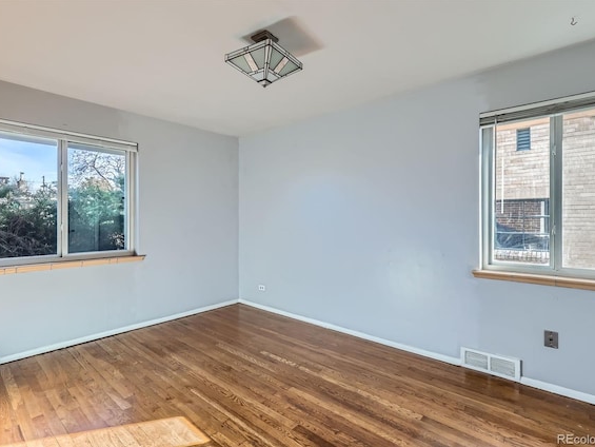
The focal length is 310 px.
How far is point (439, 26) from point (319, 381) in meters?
2.65

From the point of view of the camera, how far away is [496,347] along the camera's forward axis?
2603mm

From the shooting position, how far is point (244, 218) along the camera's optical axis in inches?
184

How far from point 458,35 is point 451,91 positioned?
2.51 ft

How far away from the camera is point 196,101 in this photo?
3.23 metres

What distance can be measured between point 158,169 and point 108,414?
8.63ft

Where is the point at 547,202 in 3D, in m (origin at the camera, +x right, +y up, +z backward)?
(1.94, 0.16, -2.50)

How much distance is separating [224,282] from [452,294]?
118 inches

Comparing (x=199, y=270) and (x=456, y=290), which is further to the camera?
(x=199, y=270)

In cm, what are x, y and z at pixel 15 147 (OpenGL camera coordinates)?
(-264, 71, -284)

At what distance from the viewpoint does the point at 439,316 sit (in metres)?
2.90

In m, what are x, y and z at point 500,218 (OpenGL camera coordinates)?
(1.72, 0.04, -2.70)

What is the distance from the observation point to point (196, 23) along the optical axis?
6.39 ft

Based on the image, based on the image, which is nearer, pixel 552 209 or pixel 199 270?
pixel 552 209

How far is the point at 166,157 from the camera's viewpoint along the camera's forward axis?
386 centimetres

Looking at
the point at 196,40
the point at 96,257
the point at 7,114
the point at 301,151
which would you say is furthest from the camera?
the point at 301,151

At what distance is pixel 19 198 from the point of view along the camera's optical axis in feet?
9.36

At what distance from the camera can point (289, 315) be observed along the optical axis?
13.4 ft

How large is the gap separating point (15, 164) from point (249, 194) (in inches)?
103

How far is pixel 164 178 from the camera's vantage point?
3833 mm

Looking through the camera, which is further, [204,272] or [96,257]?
[204,272]

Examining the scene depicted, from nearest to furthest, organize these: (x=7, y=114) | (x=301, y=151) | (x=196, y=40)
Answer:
(x=196, y=40)
(x=7, y=114)
(x=301, y=151)

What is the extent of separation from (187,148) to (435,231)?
3142mm
